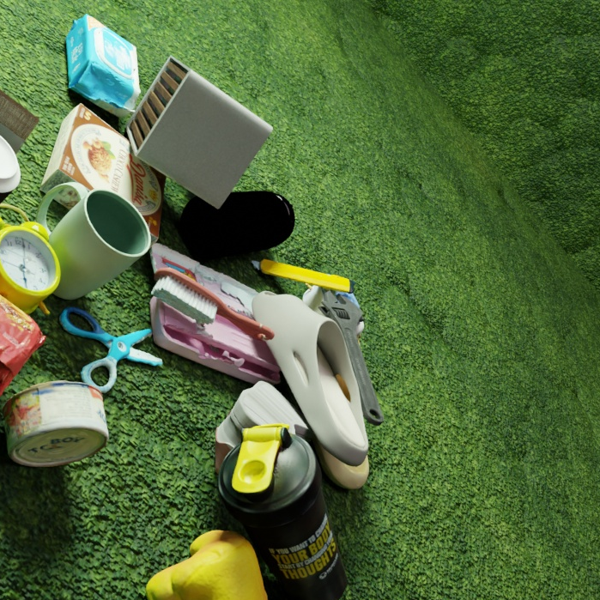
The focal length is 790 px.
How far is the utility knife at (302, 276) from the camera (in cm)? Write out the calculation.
Edge pixels: (253, 264), (352, 287)
True span across the view ≈ 14.8 cm
Apparent span = √((352 − 253)² + (287 − 264)²) = 102 px
Depth = focal length × true span ÷ apparent span = 790 × 14.8 ÷ 102 = 114.6 cm
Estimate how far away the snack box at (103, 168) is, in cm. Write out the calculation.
Edge pixels: (52, 148), (162, 198)
True span across the view ≈ 14.7 cm
Apparent span = √((162 − 52)² + (198 − 148)²) = 121 px
Depth = focal length × true span ÷ apparent span = 790 × 14.7 ÷ 121 = 96.0 cm
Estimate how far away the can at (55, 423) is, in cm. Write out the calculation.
Edge pixels: (5, 423), (107, 424)
True span across the view ≈ 8.7 cm
Apparent span = √((107 − 5)² + (424 − 423)²) = 102 px
Depth = focal length × true span ÷ apparent span = 790 × 8.7 ÷ 102 = 67.4 cm
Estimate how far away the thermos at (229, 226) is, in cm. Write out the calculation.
Edge pixels: (178, 231), (295, 215)
True span across the view ≈ 16.5 cm
Apparent span = √((295 − 178)² + (231 − 215)²) = 118 px
Depth = focal length × true span ÷ apparent span = 790 × 16.5 ÷ 118 = 110.5 cm
